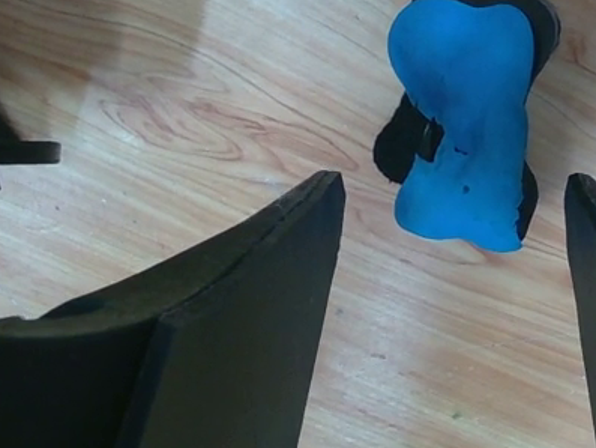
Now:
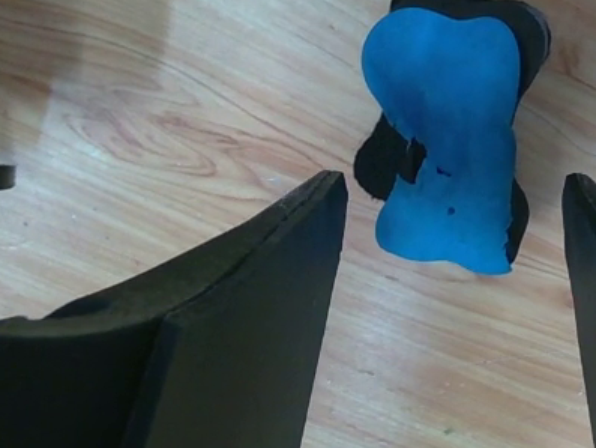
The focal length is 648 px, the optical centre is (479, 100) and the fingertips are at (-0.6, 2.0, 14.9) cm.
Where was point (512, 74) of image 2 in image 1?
[526, 58]
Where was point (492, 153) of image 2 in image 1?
[506, 133]
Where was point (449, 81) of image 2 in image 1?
[467, 65]
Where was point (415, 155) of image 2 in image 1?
[433, 136]
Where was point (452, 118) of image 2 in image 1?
[469, 100]
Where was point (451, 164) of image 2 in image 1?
[467, 143]
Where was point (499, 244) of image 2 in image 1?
[510, 221]
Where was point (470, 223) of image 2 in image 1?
[483, 201]
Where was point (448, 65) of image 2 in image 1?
[467, 50]
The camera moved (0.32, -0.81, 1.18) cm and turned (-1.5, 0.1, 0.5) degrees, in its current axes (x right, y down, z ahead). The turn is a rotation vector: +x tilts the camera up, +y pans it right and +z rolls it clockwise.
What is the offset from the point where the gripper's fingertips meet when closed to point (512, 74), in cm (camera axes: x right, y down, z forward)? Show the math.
Same point in image 1: (526, 58)
Lens distortion: small
Corrected for the turn = (526, 58) rotated by (1.5, -0.1, -0.5) degrees = (525, 41)
Disparity in y = 41 − 74 = -33 px
Pixels from centre = 41 − 100 = -59 px
Depth = (focal length × move down − pixels from centre × move ahead) / disparity = (648 × (-0.81) − (-59) × 1.18) / (-33) = (-524.88 − (-69.62)) / (-33) = -455.26 / (-33) = 13.8 cm
Right of the camera = (x − centre x) × depth / focal length = (512 − 479) × 13.8 / 648 = 0.7 cm
Down from the camera = (y − centre y) × depth / focal length = (74 − 100) × 13.8 / 648 = -0.6 cm
Offset = (right, down, depth) − fingertips = (0.7, -0.6, 13.8) − (-0.6, 2.0, 14.9) = (1.3, -2.6, -1.1) cm
Would the fingertips close on that exact spot? no
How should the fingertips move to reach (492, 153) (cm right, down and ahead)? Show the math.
Same point in image 1: (506, 133)
Lens distortion: small
Corrected for the turn = (506, 133) rotated by (1.5, -0.1, -0.5) degrees = (505, 116)
Disparity in y = 116 − 153 = -37 px
Pixels from centre = 116 − 100 = 16 px
Depth = (focal length × move down − pixels from centre × move ahead) / disparity = (648 × (-0.81) − 16 × 1.18) / (-37) = (-524.88 − 18.88) / (-37) = -543.76 / (-37) = 14.7 cm
Right of the camera = (x − centre x) × depth / focal length = (492 − 479) × 14.7 / 648 = 0.3 cm
Down from the camera = (y − centre y) × depth / focal length = (153 − 100) × 14.7 / 648 = 1.2 cm
Offset = (right, down, depth) − fingertips = (0.3, 1.2, 14.7) − (-0.6, 2.0, 14.9) = (0.9, -0.8, -0.2) cm
Would the fingertips close on that exact spot? yes
